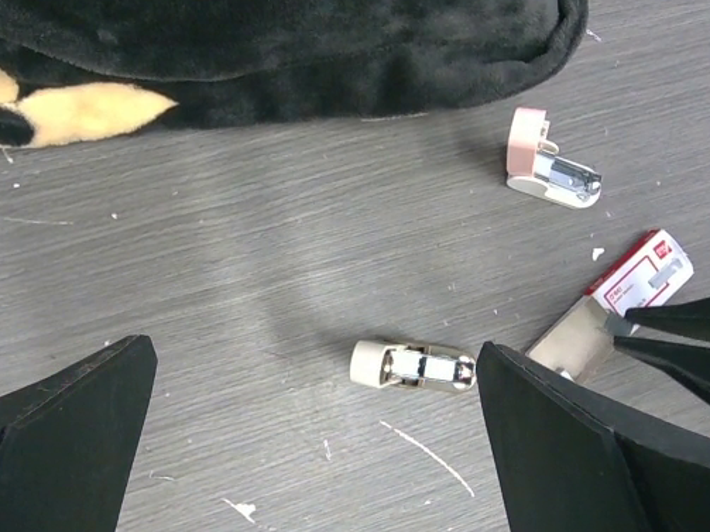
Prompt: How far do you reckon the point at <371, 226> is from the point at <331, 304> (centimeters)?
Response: 5.4 cm

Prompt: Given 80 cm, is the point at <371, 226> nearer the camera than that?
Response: Yes

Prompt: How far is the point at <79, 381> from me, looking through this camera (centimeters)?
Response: 10.3 cm

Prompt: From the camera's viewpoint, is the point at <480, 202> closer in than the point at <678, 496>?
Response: No

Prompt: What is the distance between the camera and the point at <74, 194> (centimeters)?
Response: 30.7 cm

